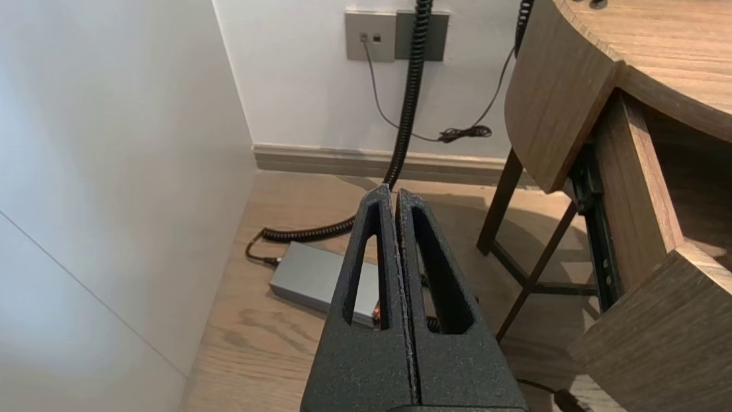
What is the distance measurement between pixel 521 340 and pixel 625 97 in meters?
0.56

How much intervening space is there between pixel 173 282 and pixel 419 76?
1.752 ft

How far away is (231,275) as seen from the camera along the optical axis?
86.9cm

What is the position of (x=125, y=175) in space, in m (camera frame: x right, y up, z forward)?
(-0.304, 0.039, 0.533)

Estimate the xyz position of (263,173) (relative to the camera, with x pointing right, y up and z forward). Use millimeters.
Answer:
(-249, 78, 1034)

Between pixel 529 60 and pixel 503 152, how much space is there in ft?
1.76

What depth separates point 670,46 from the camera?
0.34 meters

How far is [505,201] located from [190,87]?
57.1 cm

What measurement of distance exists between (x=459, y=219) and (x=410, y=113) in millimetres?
281

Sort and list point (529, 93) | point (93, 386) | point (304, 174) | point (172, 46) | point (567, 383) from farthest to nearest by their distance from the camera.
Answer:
point (304, 174) > point (567, 383) > point (172, 46) > point (93, 386) > point (529, 93)

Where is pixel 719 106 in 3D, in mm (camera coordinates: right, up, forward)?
(242, 68, 294)

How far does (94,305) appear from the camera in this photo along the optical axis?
494 mm

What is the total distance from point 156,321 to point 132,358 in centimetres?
6.8

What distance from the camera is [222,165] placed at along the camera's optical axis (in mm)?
830

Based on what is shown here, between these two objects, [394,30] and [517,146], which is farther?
[394,30]

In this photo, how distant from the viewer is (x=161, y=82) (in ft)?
1.95

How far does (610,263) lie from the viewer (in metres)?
0.33

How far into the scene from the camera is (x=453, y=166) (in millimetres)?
979

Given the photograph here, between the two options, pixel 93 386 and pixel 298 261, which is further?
pixel 298 261

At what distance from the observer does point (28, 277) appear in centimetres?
40.0

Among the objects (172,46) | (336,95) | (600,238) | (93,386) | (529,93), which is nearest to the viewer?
(600,238)

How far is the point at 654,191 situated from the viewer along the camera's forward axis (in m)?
0.30

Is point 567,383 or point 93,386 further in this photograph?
point 567,383
